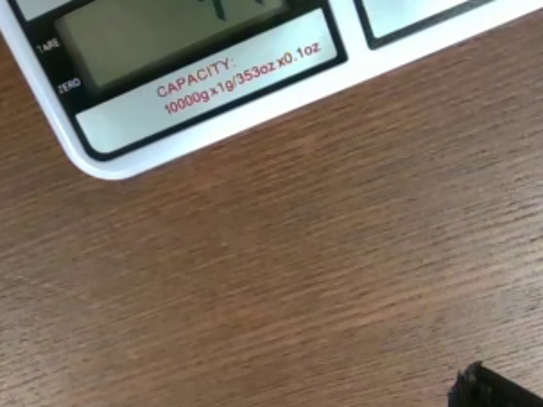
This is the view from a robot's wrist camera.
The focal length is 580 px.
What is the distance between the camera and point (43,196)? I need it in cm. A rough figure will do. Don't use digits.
sixteen centimetres
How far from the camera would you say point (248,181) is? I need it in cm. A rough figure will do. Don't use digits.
seventeen centimetres
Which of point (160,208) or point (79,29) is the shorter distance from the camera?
point (79,29)
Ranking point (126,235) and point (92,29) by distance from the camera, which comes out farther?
point (126,235)
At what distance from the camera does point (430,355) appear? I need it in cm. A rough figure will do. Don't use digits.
eighteen centimetres
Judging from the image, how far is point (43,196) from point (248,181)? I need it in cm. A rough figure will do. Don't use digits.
six centimetres
